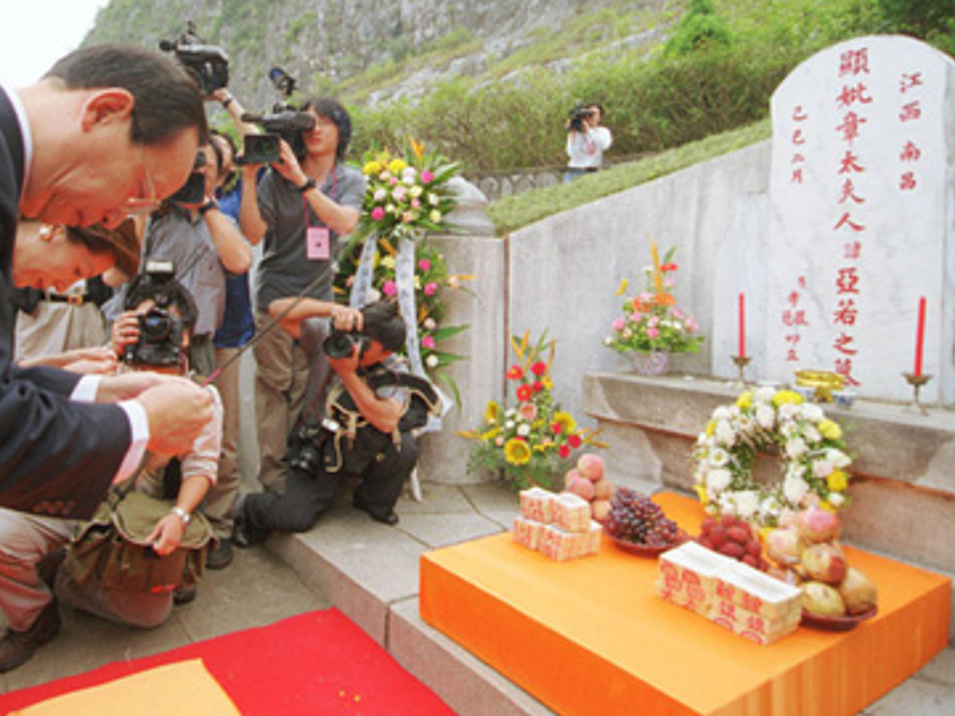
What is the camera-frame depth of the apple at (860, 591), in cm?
218.9
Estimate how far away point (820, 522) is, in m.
2.432
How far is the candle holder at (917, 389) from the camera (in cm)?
301.4
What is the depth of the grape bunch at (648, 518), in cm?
280.1
